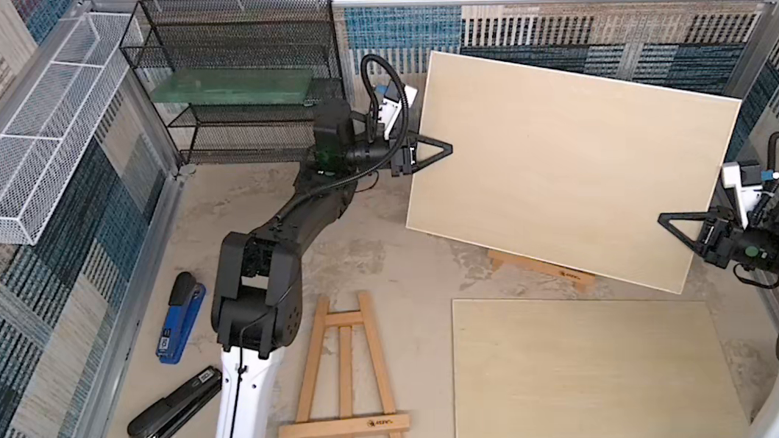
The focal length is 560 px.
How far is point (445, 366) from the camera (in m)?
0.93
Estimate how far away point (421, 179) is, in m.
0.94
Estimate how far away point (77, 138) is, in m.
0.74
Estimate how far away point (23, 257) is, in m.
0.80
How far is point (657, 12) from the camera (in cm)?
102.4
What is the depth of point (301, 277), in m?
0.67
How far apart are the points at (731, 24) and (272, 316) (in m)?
0.97
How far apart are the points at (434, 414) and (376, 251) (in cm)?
32.6
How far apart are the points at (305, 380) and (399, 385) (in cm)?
15.0
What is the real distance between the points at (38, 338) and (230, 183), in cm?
47.2
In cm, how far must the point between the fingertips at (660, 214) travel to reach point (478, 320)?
34.9
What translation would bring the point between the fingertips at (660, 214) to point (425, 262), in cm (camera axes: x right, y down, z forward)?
-35.0, 9.3, 22.0
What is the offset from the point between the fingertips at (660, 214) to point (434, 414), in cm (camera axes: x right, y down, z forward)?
-33.8, 31.1, 3.1
